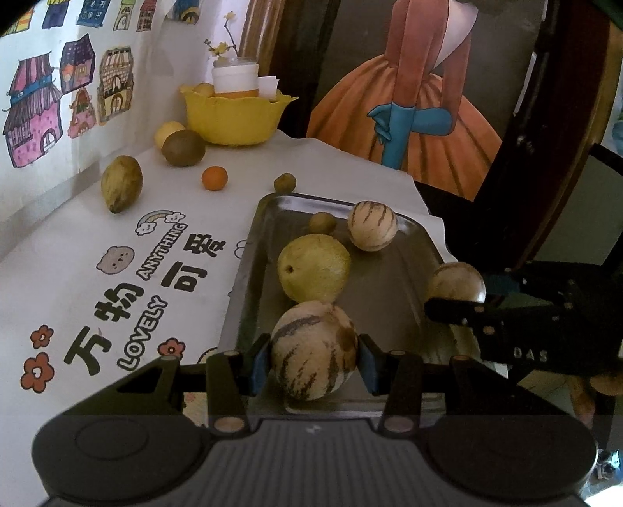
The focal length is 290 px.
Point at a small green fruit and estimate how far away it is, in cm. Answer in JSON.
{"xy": [322, 222], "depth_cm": 29.0}
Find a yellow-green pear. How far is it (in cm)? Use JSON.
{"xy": [313, 267], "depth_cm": 19.1}
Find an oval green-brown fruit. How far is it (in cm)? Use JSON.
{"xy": [121, 183], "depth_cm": 24.1}
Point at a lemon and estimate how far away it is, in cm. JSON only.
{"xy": [168, 132], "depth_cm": 36.7}
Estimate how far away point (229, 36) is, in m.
0.425
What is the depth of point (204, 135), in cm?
43.0
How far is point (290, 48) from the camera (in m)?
0.619
